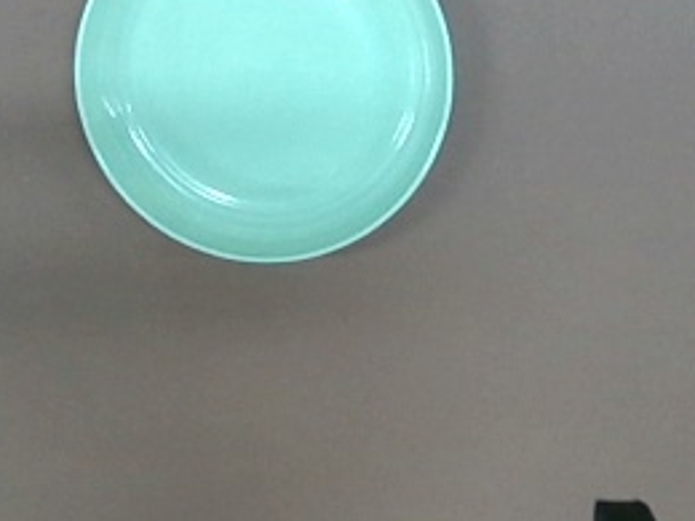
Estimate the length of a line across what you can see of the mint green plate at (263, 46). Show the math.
Actual span: about 19.6 cm
Edges: (76, 73), (450, 73)
Span in the image = 450 - 76 = 374 px
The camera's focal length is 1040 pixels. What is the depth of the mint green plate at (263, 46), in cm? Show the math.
Distance = focal length * actual span / span in the image = 1040 * 19.6 / 374 = 54.5 cm
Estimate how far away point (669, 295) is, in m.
0.572
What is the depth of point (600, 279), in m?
0.572
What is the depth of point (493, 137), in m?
0.561
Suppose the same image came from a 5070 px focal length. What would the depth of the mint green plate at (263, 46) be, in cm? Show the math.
Distance = focal length * actual span / span in the image = 5070 * 19.6 / 374 = 265.7 cm
